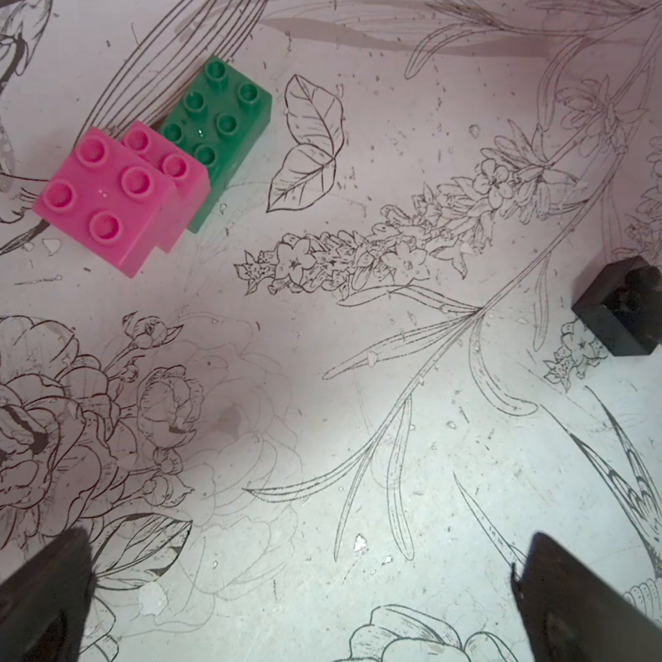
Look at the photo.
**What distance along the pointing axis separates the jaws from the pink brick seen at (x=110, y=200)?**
Approximately 0.074 m

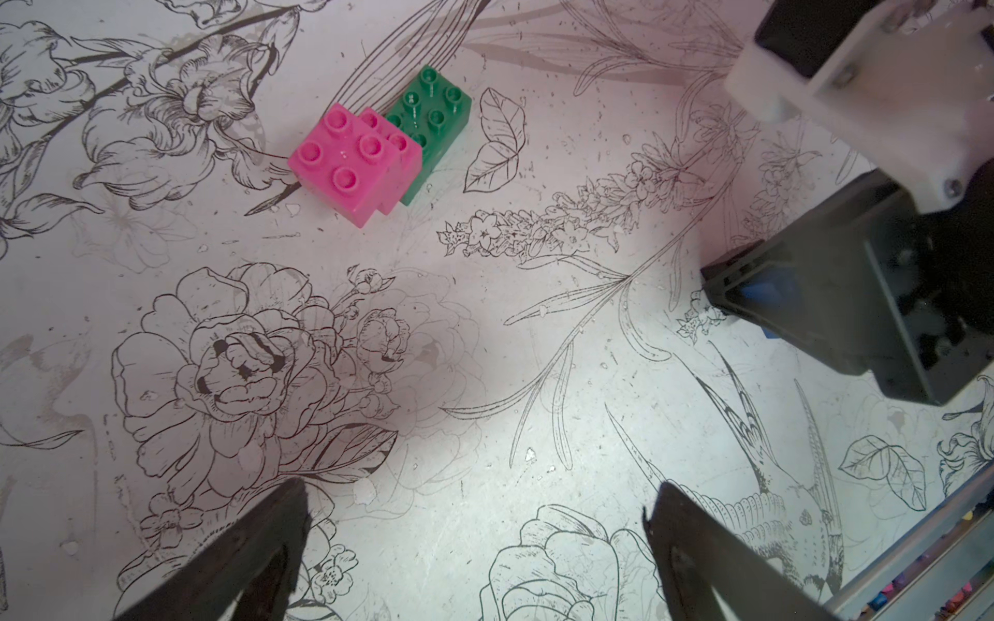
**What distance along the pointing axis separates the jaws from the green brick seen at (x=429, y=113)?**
Approximately 0.143 m

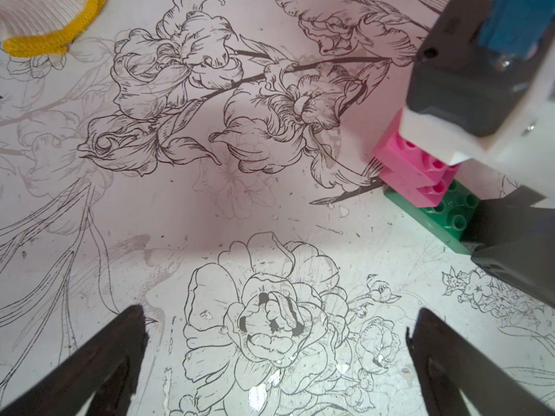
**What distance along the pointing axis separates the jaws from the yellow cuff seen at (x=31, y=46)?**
Approximately 0.119 m

